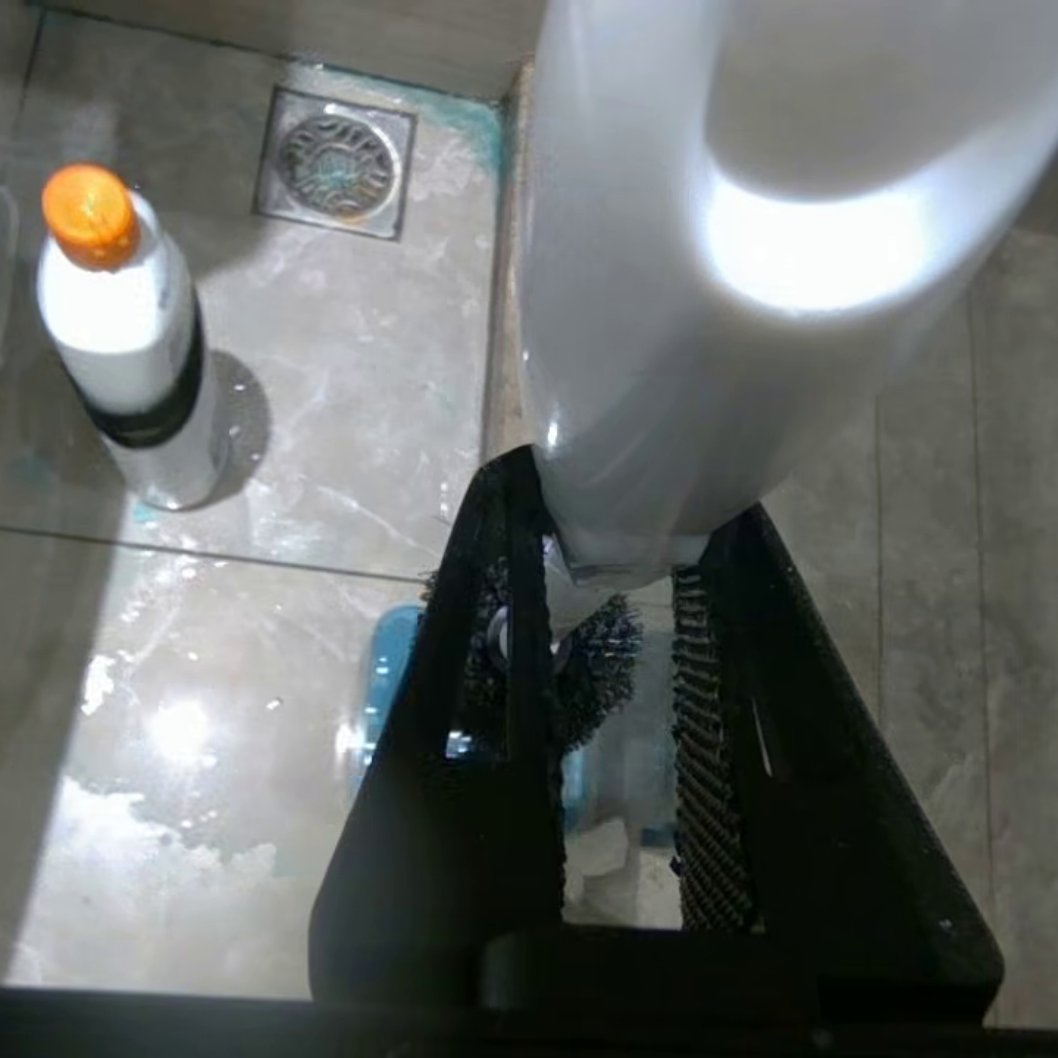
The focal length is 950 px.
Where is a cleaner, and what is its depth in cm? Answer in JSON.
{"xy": [130, 338], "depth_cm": 38.3}
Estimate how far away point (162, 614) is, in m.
0.582
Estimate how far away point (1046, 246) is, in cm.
77.4
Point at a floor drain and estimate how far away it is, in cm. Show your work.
Location: (334, 162)
Endpoints: (263, 149), (406, 177)
Apparent size = √((406 - 263)² + (177 - 149)²) = 146 px
Physical size ≈ 10.1 cm
Depth = focal length × physical size / apparent size = 950 × 10.1 / 146 = 65.7 cm
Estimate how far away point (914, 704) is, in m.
0.651
